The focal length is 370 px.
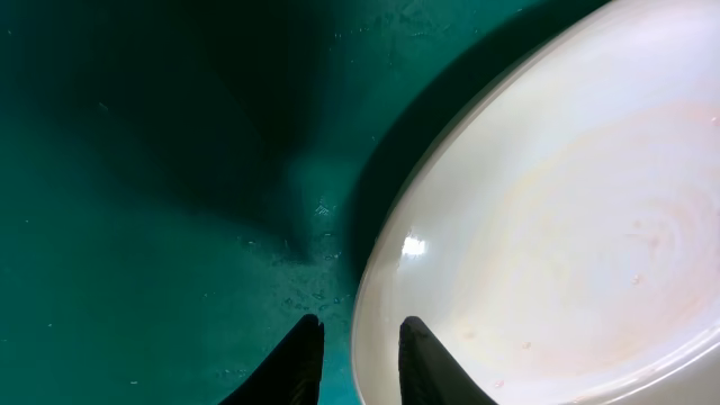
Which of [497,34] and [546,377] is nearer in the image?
[497,34]

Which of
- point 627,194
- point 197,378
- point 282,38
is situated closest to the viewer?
point 282,38

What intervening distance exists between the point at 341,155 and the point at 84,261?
0.241ft

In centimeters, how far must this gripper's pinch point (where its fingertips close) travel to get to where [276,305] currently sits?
3.1

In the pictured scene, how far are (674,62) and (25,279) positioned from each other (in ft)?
0.560

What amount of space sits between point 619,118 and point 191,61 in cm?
10.1

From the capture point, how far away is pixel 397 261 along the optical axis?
9.8cm

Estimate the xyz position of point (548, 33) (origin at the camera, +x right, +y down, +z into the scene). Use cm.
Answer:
(4.1, -3.7, 7.9)

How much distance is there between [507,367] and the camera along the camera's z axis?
0.125 metres

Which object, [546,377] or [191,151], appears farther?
[546,377]

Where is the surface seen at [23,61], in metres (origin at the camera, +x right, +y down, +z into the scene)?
(-0.068, -0.029, 0.073)

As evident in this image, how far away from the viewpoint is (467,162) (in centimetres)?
8.8

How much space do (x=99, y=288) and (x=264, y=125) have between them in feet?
0.217

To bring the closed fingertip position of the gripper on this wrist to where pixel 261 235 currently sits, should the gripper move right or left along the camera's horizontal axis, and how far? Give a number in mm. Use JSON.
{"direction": "left", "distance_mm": 27}

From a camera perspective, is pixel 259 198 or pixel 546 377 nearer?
pixel 259 198

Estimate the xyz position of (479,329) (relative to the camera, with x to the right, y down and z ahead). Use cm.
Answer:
(3.7, 3.9, 11.5)

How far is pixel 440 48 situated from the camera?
0.080 meters

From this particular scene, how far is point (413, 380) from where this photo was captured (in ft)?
0.245

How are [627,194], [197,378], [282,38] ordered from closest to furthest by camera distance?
[282,38] < [627,194] < [197,378]

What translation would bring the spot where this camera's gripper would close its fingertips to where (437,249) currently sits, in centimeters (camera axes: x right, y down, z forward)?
(2.1, -2.1, 0.3)

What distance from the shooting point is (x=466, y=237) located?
98 millimetres

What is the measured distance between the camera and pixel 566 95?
8.4 cm

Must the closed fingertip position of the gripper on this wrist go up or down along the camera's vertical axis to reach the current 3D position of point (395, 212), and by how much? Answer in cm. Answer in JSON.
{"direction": "up", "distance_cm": 3.2}

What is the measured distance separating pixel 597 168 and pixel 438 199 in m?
0.044

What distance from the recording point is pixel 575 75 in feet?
0.270

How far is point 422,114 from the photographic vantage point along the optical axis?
0.278 feet

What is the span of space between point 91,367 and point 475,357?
121 mm
